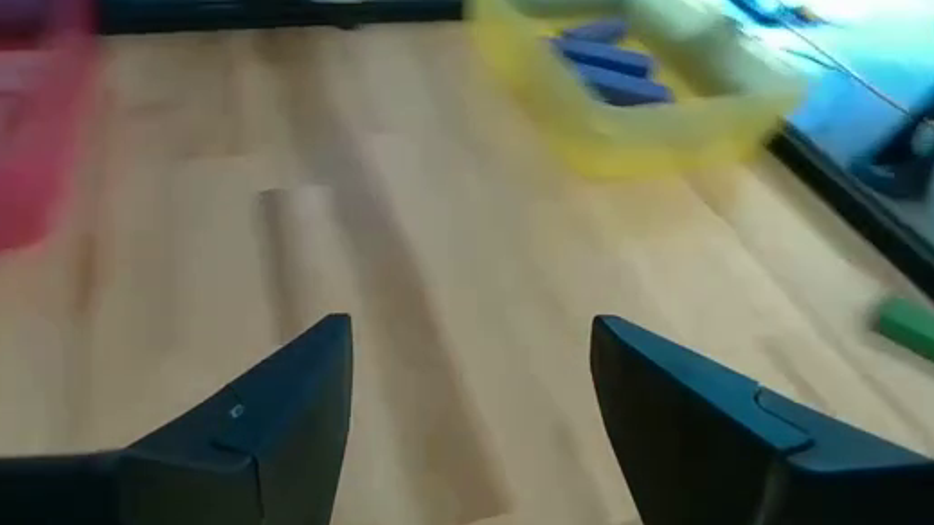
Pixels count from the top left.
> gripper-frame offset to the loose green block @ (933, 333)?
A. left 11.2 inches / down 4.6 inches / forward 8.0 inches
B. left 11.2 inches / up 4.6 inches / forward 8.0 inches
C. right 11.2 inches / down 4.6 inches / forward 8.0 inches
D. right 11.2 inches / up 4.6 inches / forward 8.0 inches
C
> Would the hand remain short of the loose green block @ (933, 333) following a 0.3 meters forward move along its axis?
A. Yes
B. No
B
